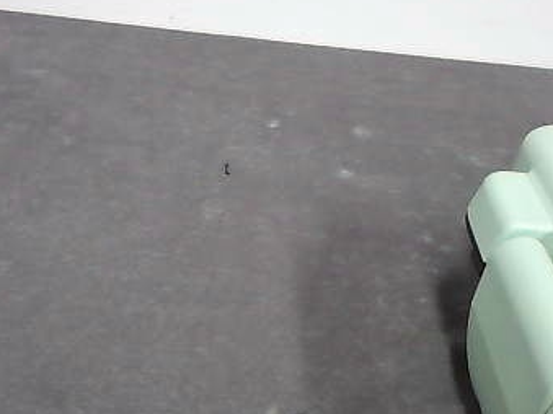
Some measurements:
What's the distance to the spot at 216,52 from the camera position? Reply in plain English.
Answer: 657 millimetres from the camera.
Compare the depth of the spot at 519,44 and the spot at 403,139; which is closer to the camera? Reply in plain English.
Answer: I'd say the spot at 403,139.
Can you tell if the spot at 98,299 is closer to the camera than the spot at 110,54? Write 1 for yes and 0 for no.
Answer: 1
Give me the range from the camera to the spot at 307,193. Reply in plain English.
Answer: 445 millimetres from the camera.
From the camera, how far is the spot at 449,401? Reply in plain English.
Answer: The depth is 299 millimetres.
